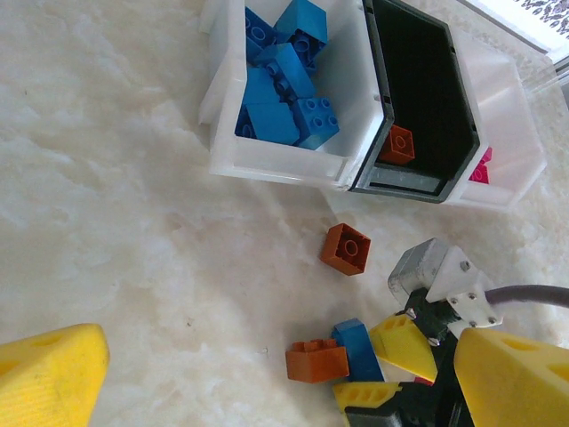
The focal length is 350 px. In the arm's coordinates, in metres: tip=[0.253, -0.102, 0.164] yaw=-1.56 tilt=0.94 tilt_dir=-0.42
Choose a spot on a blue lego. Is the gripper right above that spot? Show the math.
Blue lego: pixel (357, 347)
Where the gripper would land: (159, 347)
Gap right in the image ≈ 0.134 m
Gap up in the image ≈ 0.002 m
Image right, in the arm's axes = (cos(yaw), sin(yaw)) = (cos(-1.56), sin(-1.56)) = (0.011, -1.000)
Image up, in the arm's axes = (-sin(yaw), cos(yaw)) = (1.000, 0.011)
Move = gap right × image right + gap up × image up = 0.134 × (0.011, -1.000) + 0.002 × (1.000, 0.011) = (0.003, -0.134) m
Goal = tip + move = (0.253, -0.102) + (0.003, -0.134) = (0.256, -0.236) m
Length of the move = √(0.003² + (-0.134)²) = 0.134 m
Lined up (within 0.02 m)? 0.134 ≥ 0.02, so no
